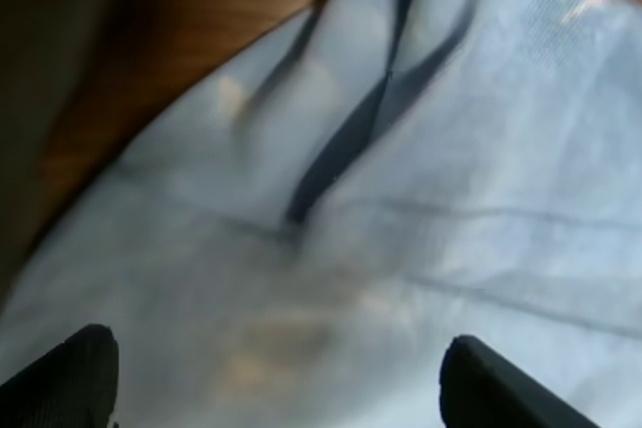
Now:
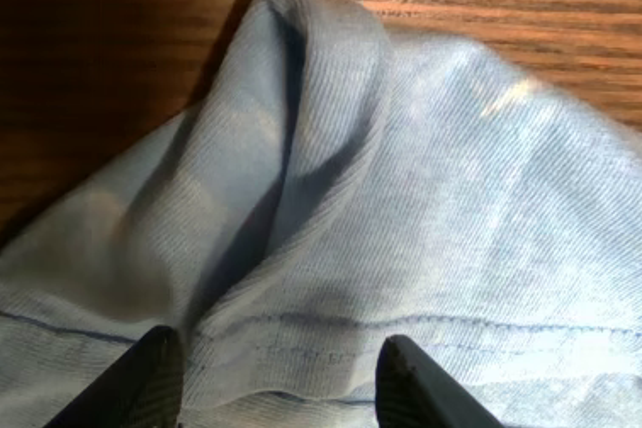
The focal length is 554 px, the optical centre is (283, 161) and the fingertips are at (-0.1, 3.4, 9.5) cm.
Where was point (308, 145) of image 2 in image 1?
[415, 36]
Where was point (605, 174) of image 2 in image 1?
out of view
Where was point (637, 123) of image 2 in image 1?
out of view
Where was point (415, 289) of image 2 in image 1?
[497, 183]
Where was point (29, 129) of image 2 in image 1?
[174, 27]
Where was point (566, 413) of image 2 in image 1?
[625, 312]
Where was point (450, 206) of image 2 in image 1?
[531, 106]
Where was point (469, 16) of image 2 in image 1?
out of view
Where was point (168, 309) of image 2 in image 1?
[281, 184]
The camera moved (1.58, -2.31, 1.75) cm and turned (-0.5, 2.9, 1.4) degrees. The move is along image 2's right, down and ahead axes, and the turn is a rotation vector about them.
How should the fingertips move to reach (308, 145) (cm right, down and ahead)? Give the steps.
Match in image 1: (415, 36)
Lens distortion: small
Without the rotation = (415, 36) rotated by (0.5, -2.9, -1.4) degrees = (383, 29)
Parallax in y = 29 - 145 = -116 px
Pixels from centre = 29 - 161 = -132 px
Depth = (focal length · move down - pixels from centre · move ahead) / parallax = (554 · (-2.31) - (-132) · 1.75) / (-116) = (-1279.74 - (-231)) / (-116) = -1048.74 / (-116) = 9.0 cm
Right of the camera = (x - centre x) · depth / focal length = (308 - 283) · 9.0 / 554 = 0.4 cm
Down from the camera = (y - centre y) · depth / focal length = (145 - 161) · 9.0 / 554 = -0.3 cm
From the fingertips = (right, down, depth) - fingertips = (0.4, -0.3, 9.0) - (-0.1, 3.4, 9.5) = (0.5, -3.7, -0.5) cm
Between the fingers? no
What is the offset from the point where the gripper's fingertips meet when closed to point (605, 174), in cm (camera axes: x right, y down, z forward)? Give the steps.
Match in image 1: out of view, so can't triangulate
Depth by eye ≈ 10.0 cm
Right of the camera = (x - centre x) · depth / focal length = (605 - 283) · 10.0 / 554 = 5.8 cm
Down from the camera = (y - centre y) · depth / focal length = (174 - 161) · 10.0 / 554 = 0.2 cm
From the fingertips = (right, down, depth) - fingertips = (5.8, 0.2, 10.0) - (-0.1, 3.4, 9.5) = (5.9, -3.2, 0.5) cm
Between the fingers? no
